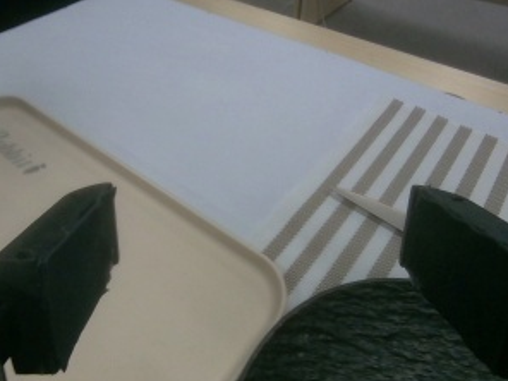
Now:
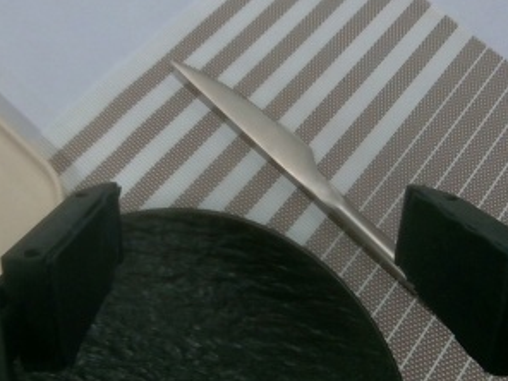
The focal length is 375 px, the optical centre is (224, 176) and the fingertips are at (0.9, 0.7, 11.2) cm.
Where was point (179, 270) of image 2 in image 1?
[391, 330]
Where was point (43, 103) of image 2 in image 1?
[242, 221]
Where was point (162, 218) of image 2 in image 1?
[370, 286]
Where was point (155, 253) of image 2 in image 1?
[369, 316]
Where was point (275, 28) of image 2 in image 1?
[394, 161]
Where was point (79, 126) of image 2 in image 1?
[272, 235]
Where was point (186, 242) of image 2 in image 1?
[392, 306]
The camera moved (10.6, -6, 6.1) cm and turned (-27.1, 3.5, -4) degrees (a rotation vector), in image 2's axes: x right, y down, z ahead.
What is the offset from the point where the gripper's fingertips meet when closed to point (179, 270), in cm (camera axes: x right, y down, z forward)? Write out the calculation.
In image 1: (391, 330)
Lens distortion: small
With the camera's turn undone = (391, 330) rotated by (27.1, -3.5, 4) degrees = (348, 153)
Shift in x = 348 - 179 = 169 px
Pixels from centre = 348 - 224 = 124 px
Depth = (focal length × move right - pixels from centre × move ahead) / shift = (375 × 10.6 - 124 × 6.1) / 169 = (3975 - 756.4) / 169 = 3218.6 / 169 = 19.0 cm
Right of the camera = (x - centre x) × depth / focal length = (179 - 224) × 19.0 / 375 = -2.3 cm
Down from the camera = (y - centre y) × depth / focal length = (270 - 176) × 19.0 / 375 = 4.8 cm
From the fingertips = (right, down, depth) - fingertips = (-2.3, 4.8, 19.0) - (0.9, 0.7, 11.2) = (-3.2, 4.1, 7.8) cm
If I closed now, would that point be between the fingertips? no
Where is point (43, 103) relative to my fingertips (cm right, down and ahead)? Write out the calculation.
In image 1: (242, 221)
Lens distortion: small
With the camera's turn undone = (242, 221) rotated by (27.1, -3.5, 4) degrees = (222, 38)
Shift in x = 222 - 43 = 179 px
Pixels from centre = 222 - 224 = -2 px
Depth = (focal length × move right - pixels from centre × move ahead) / shift = (375 × 10.6 - (-2) × 6.1) / 179 = (3975 - (-12.2)) / 179 = 3987.2 / 179 = 22.3 cm
Right of the camera = (x - centre x) × depth / focal length = (43 - 224) × 22.3 / 375 = -10.8 cm
Down from the camera = (y - centre y) × depth / focal length = (103 - 176) × 22.3 / 375 = -4.3 cm
From the fingertips = (right, down, depth) - fingertips = (-10.8, -4.3, 22.3) - (0.9, 0.7, 11.2) = (-11.7, -5.0, 11.1) cm
If I closed now, would that point be between the fingertips? no
